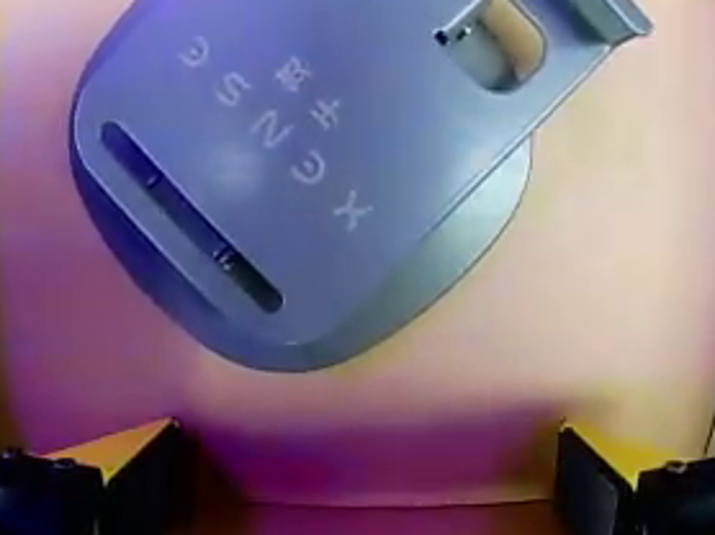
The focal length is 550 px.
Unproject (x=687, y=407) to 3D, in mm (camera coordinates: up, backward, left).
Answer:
(-33, -105, -75)

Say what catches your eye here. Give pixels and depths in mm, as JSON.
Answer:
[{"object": "box floor", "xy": [623, 279], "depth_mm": 99}, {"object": "grey metal phone stand", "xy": [317, 150], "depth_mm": 72}]

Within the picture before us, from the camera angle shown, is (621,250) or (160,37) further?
(621,250)

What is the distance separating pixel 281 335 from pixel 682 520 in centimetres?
6.3

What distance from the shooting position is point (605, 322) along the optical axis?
10.1 centimetres

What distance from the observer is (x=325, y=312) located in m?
0.08

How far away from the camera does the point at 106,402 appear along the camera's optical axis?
0.11 meters

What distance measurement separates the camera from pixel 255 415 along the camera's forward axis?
0.11m

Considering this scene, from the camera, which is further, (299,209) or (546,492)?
(546,492)

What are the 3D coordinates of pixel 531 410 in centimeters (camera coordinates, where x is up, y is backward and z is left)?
(-3.0, -10.5, -3.5)

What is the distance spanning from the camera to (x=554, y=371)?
0.10 m

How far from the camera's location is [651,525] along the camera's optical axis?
62 millimetres

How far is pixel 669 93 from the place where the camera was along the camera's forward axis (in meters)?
0.09

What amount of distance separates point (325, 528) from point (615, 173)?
93mm

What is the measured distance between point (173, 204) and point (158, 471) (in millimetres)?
53

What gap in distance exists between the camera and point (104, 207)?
91mm
